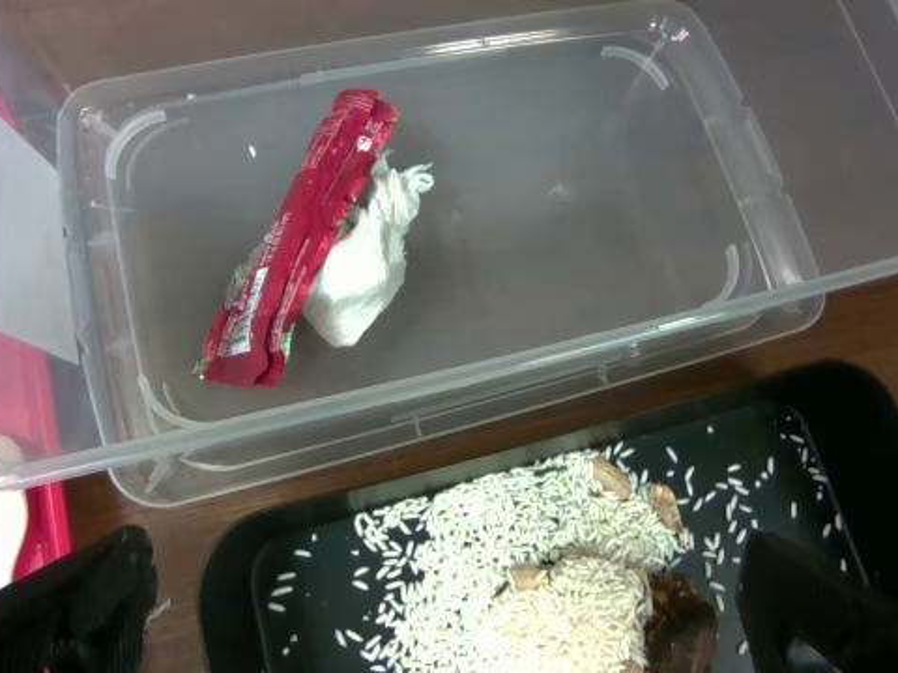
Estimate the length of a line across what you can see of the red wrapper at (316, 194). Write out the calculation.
Actual span ≈ 13.0 cm
Edges: (231, 383), (364, 90)
Span in the image = √((364 − 231)² + (383 − 90)²) = 322 px
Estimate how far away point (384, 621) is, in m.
0.227
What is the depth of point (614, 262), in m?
0.284
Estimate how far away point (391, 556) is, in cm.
23.3
